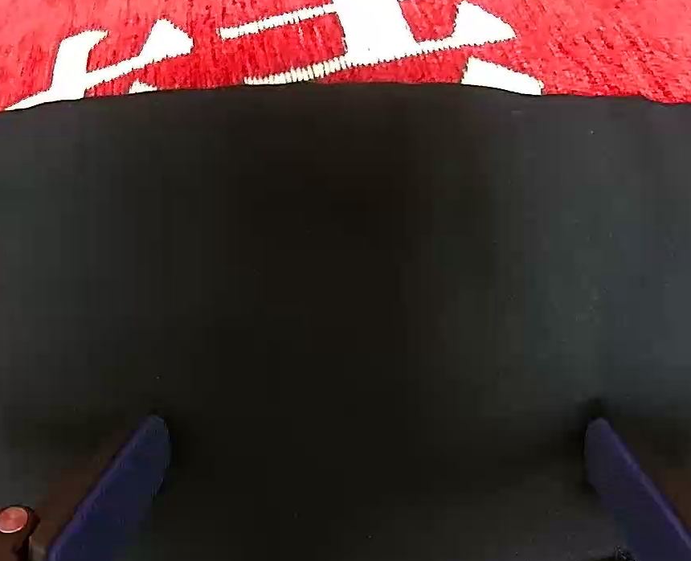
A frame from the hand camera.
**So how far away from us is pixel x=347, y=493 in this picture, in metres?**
0.101 metres

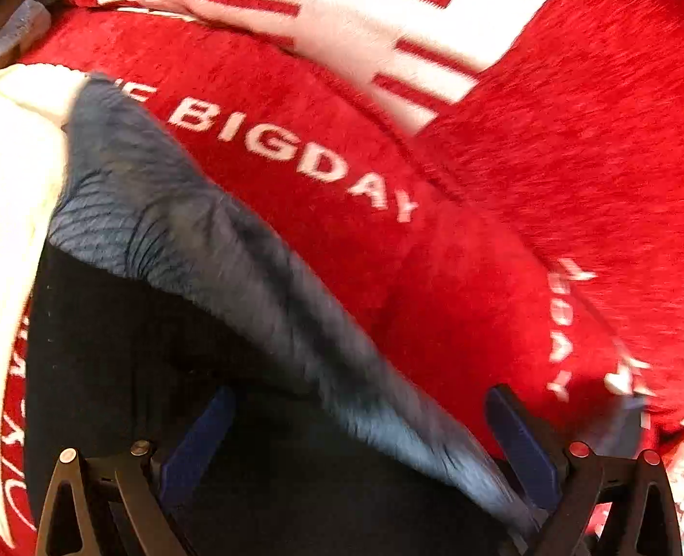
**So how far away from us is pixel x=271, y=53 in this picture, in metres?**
0.208 metres

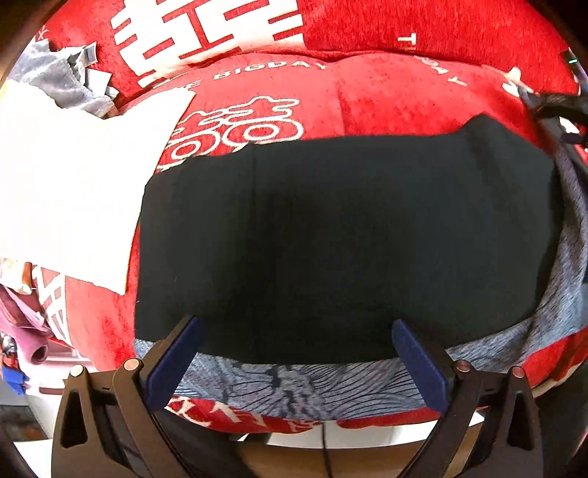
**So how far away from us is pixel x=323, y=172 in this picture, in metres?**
0.139 metres

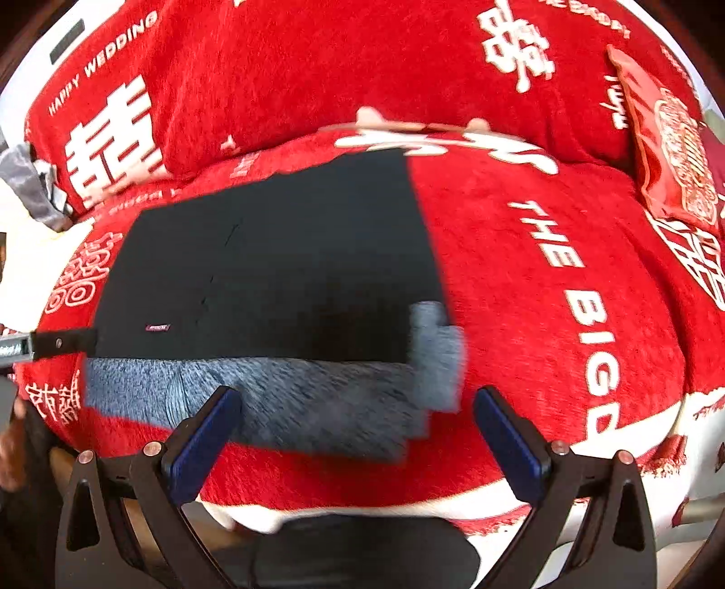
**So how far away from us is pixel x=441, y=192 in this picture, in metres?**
0.270 metres

